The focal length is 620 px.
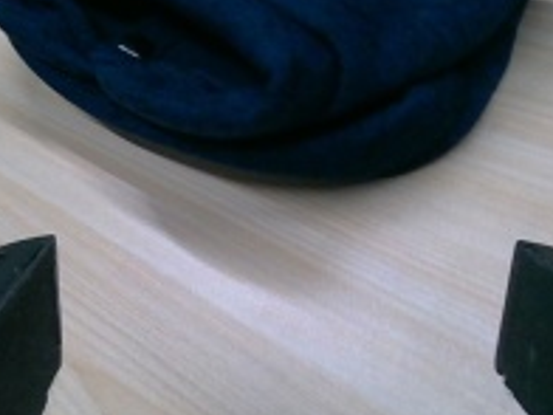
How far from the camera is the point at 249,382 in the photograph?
0.167 m

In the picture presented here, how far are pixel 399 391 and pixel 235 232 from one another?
7.2cm

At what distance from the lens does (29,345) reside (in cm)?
8.0

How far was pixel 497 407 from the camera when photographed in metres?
0.154

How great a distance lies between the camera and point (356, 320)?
17.4 cm

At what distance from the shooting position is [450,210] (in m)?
0.194

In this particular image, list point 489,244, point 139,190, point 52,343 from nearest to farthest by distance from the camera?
1. point 52,343
2. point 489,244
3. point 139,190

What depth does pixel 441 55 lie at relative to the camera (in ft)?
0.626

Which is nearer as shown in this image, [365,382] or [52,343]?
[52,343]

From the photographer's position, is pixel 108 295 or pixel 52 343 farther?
pixel 108 295

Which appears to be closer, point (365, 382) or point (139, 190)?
point (365, 382)

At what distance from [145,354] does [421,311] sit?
0.080 metres

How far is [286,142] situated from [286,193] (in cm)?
2.4

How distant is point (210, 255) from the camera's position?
19.6cm

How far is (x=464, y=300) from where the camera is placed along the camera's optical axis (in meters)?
0.174

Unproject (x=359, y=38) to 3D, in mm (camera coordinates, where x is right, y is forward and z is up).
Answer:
(24, 184, 50)

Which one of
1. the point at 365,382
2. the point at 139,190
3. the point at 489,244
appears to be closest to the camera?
the point at 365,382

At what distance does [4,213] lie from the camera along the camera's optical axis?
22.2cm

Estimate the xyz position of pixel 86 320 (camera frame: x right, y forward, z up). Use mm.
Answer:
(-60, 187, -35)

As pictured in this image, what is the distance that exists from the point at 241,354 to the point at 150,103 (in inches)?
3.20

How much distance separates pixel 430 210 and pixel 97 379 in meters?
0.113

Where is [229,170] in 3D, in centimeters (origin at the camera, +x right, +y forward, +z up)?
(-1.7, 21.8, 1.3)
